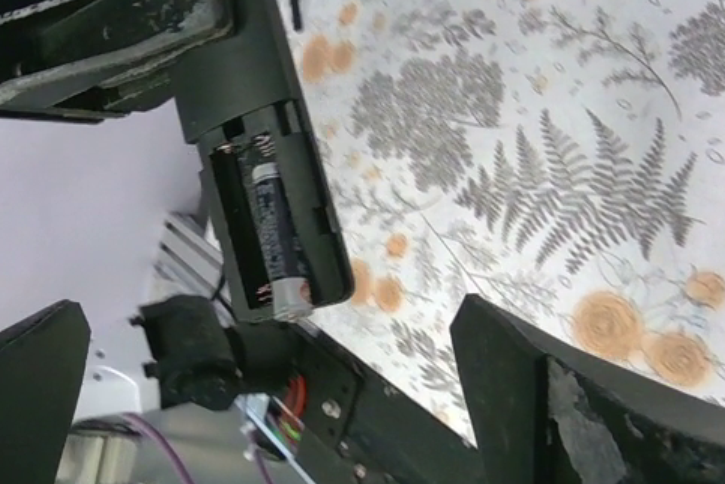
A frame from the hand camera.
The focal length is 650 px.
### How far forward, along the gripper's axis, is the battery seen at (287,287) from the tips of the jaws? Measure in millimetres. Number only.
18

